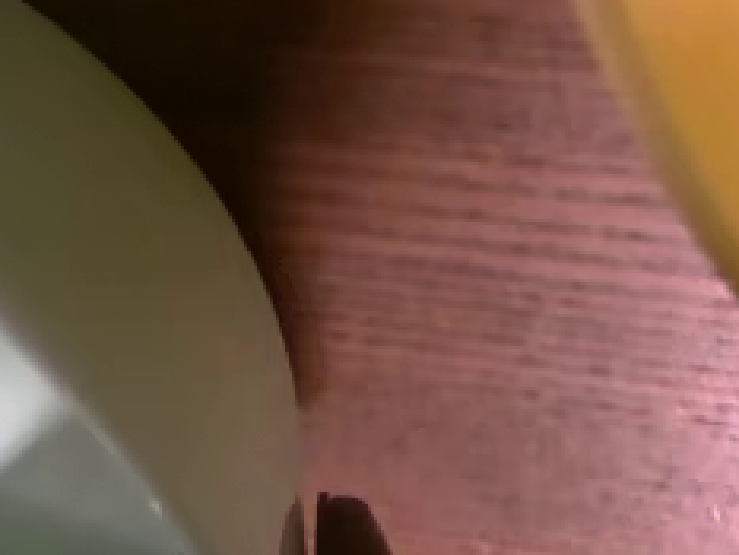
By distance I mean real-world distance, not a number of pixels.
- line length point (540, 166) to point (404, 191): 1.2 centimetres
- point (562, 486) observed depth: 11.0 centimetres
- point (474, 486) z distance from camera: 11.2 centimetres
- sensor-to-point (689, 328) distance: 9.9 centimetres
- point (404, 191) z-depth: 9.5 centimetres
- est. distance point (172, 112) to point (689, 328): 5.1 centimetres
